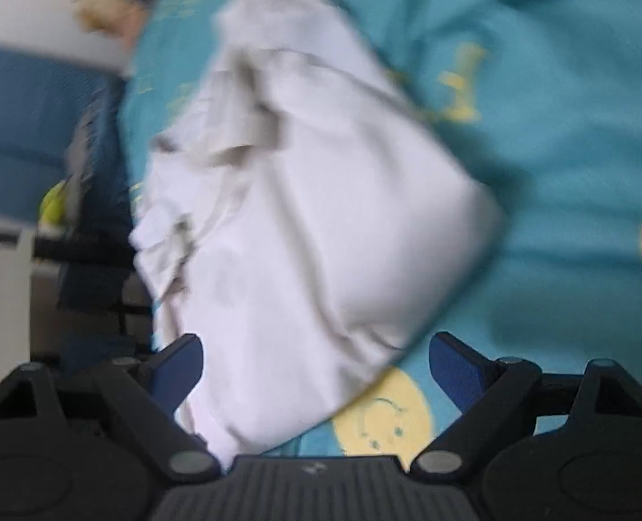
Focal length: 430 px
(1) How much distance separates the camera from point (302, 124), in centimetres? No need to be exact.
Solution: 25 cm
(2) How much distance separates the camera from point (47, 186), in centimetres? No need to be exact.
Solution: 132 cm
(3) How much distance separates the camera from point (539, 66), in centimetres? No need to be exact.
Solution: 18 cm
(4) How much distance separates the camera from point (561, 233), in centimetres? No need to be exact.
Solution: 16 cm
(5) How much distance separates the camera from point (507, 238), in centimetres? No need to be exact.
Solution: 18 cm
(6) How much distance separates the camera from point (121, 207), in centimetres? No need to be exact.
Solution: 115 cm
